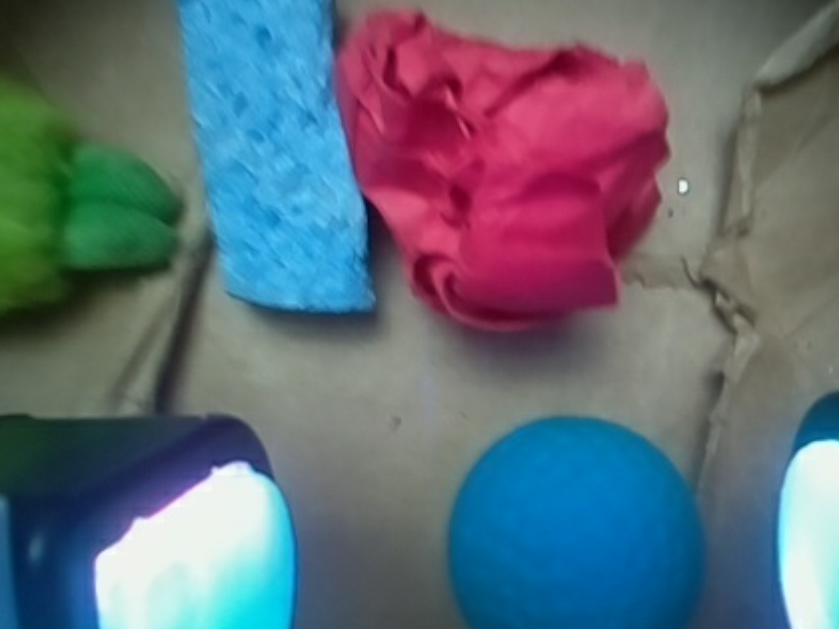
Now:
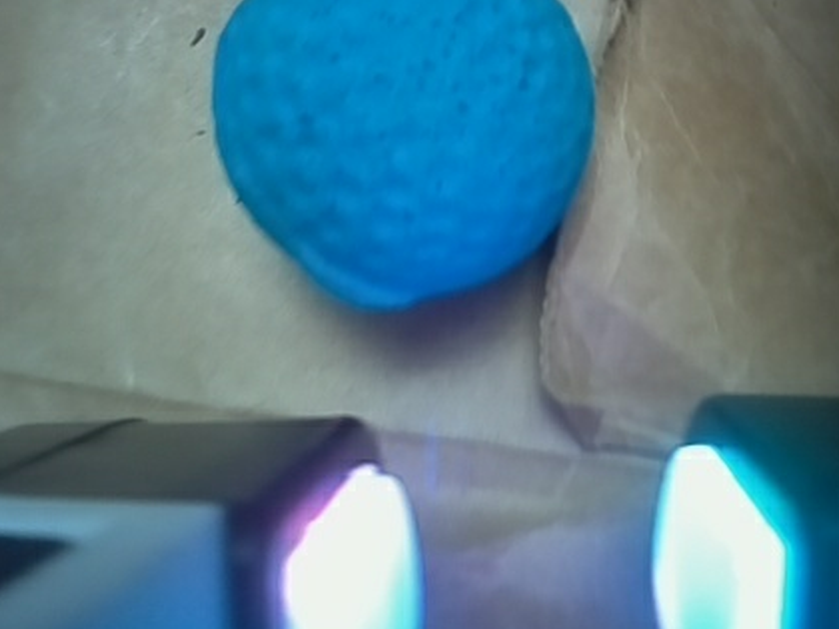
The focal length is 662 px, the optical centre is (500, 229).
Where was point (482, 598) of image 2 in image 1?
out of view
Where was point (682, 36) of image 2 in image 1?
[760, 421]
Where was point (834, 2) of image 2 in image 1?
out of view
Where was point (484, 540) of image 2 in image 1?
out of view
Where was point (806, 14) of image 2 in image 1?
out of view
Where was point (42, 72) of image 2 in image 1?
[287, 463]
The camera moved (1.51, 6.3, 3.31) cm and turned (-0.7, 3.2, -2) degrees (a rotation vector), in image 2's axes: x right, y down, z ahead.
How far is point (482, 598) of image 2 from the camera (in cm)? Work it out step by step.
Match in image 1: out of view, so can't triangulate
Estimated depth ≈ 7.9 cm
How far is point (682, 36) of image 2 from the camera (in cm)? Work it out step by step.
Match in image 1: (760, 421)
Lens distortion: small
Corrected for the turn = (760, 421) rotated by (0.7, -3.2, 2) degrees = (711, 417)
Disparity in y = 417 - 36 = 381 px
Pixels from centre = 417 - 229 = 188 px
Depth = (focal length · move down - pixels from centre · move ahead) / disparity = (662 · 6.3 - 188 · 3.31) / 381 = (4170.6 - 622.28) / 381 = 3548.32 / 381 = 9.3 cm
